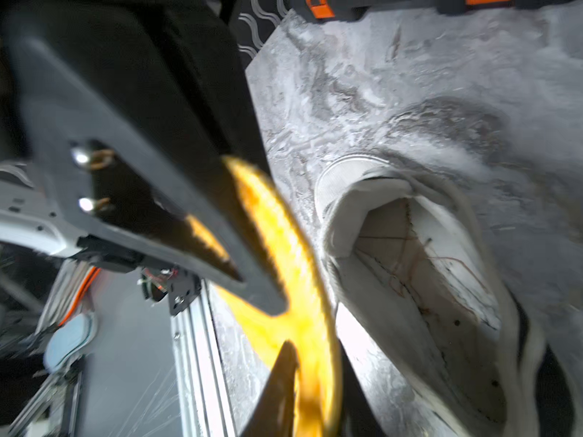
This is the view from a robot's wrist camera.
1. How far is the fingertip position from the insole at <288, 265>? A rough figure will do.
4 centimetres
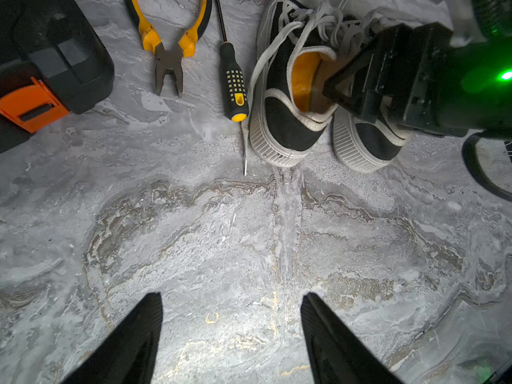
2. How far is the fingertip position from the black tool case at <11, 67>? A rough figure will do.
21 centimetres
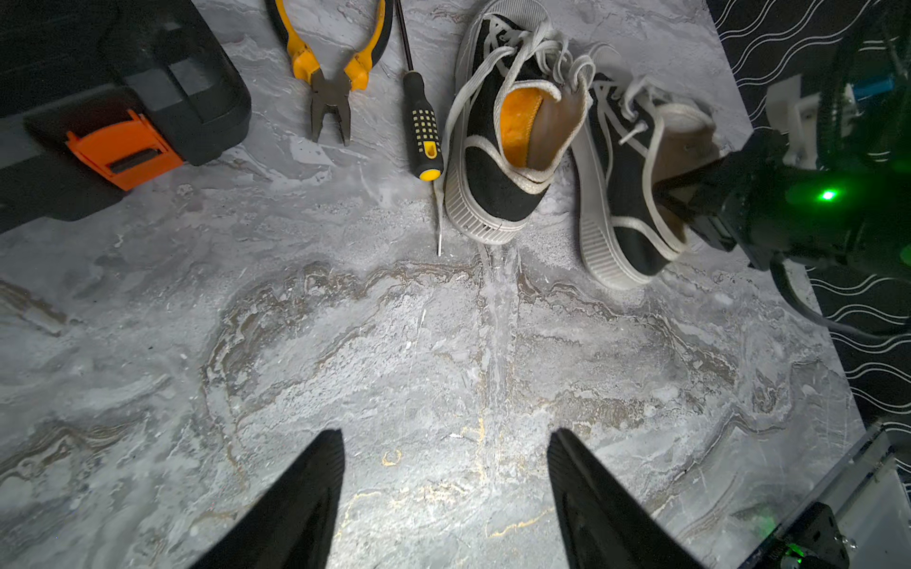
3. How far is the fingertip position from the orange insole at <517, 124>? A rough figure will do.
27 centimetres
